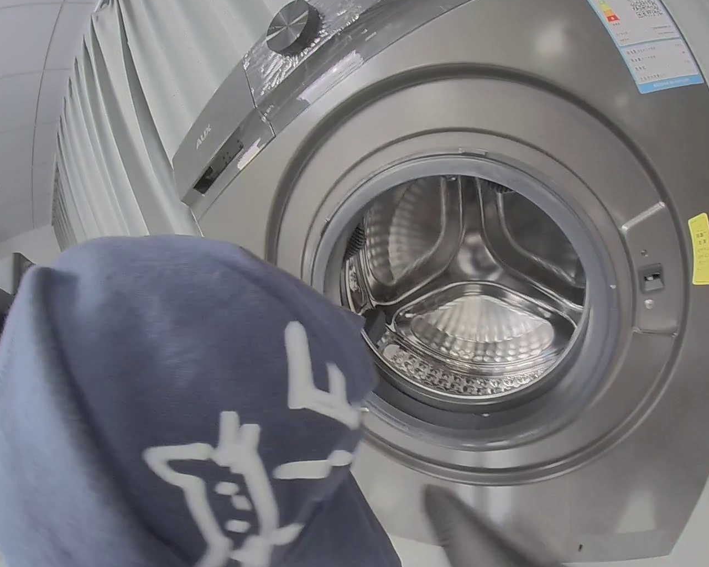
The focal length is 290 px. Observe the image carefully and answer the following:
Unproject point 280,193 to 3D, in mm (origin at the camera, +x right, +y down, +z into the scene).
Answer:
(-86, -108, 332)

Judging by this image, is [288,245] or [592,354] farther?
[288,245]

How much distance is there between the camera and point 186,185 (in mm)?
390

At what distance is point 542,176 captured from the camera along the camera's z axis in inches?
8.07

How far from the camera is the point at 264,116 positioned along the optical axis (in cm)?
29.4

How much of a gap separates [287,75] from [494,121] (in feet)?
0.658

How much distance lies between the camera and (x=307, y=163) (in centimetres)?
30.5

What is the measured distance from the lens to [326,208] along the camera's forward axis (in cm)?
31.0

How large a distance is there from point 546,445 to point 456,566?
329 millimetres

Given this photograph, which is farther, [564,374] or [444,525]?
[444,525]

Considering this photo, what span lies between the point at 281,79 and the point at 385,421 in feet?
1.425

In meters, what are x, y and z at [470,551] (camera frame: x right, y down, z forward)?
(0.226, 0.472, 0.360)

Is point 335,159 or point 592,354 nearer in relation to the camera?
point 592,354

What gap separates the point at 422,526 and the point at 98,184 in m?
2.107

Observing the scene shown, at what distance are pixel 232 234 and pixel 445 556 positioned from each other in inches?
26.24

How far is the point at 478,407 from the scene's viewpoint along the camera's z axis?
0.339 m

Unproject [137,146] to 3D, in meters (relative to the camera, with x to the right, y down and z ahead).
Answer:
(-0.983, -0.688, 1.092)

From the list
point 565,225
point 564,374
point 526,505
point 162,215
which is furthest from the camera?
point 162,215

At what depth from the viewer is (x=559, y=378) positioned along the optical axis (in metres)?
0.247

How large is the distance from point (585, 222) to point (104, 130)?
1.870m

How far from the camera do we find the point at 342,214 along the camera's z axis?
30.1 centimetres

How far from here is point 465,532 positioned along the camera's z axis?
35.7 cm

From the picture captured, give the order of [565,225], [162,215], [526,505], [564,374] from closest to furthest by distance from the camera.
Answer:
[565,225] → [564,374] → [526,505] → [162,215]
